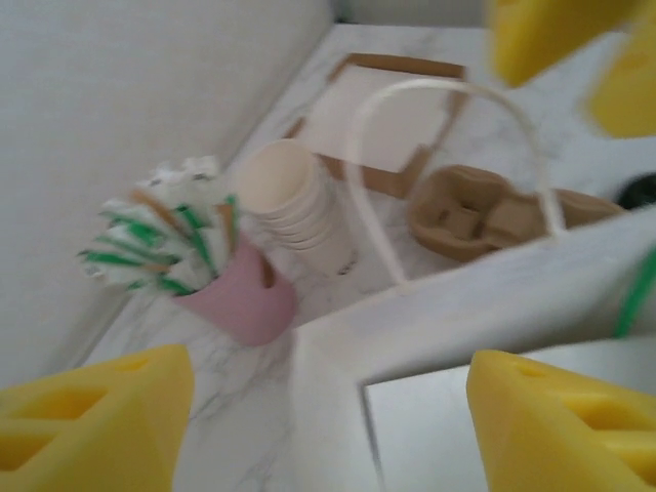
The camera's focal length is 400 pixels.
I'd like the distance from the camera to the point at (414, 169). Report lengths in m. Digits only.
0.543

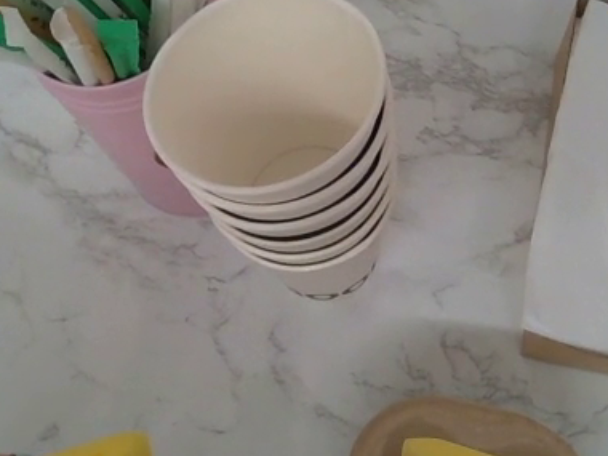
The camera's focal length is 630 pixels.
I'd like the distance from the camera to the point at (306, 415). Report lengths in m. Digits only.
0.367

